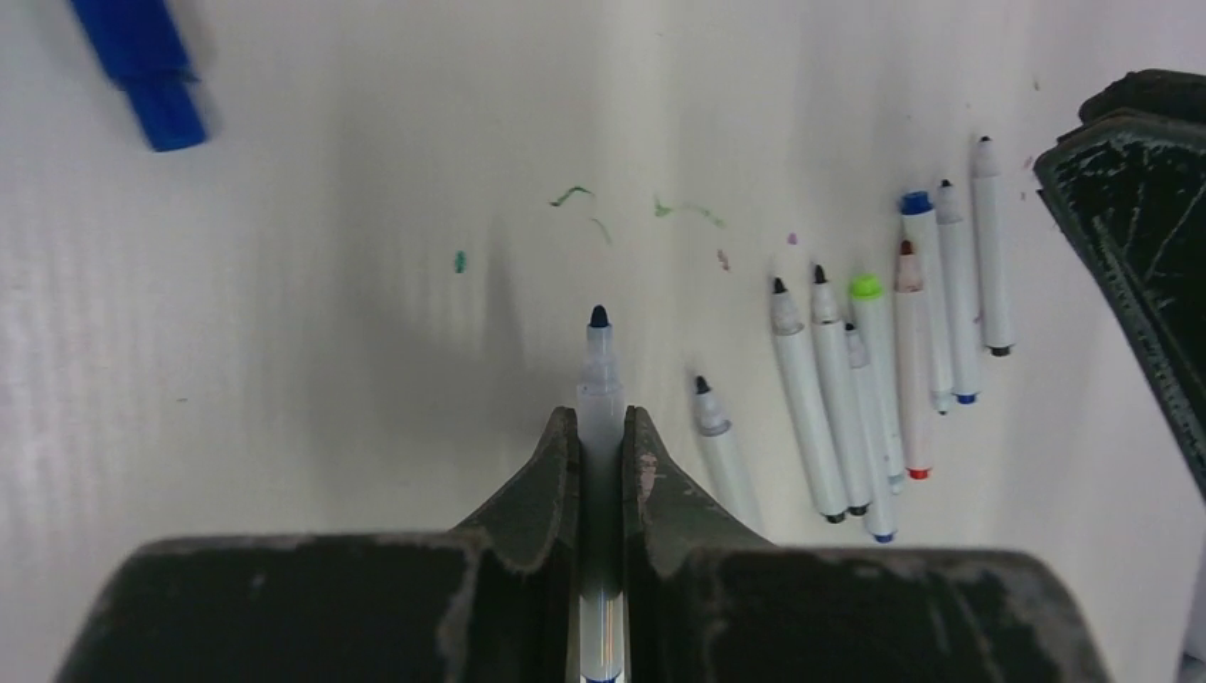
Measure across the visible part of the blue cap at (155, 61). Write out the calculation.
Physical size ~ 1.1 cm
Opposite edges: (115, 81), (184, 48)
Size in pixels = sqrt((184 - 115)**2 + (81 - 48)**2) = 76 px
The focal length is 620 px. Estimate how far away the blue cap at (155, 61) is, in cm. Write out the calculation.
Depth = focal length * physical size / size in pixels = 620 * 1.1 / 76 = 9.0 cm
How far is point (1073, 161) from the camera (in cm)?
9.0
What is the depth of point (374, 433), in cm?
13.0
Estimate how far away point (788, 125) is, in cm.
17.3
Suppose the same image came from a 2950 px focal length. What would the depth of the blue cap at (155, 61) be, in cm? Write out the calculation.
Depth = focal length * physical size / size in pixels = 2950 * 1.1 / 76 = 42.7 cm
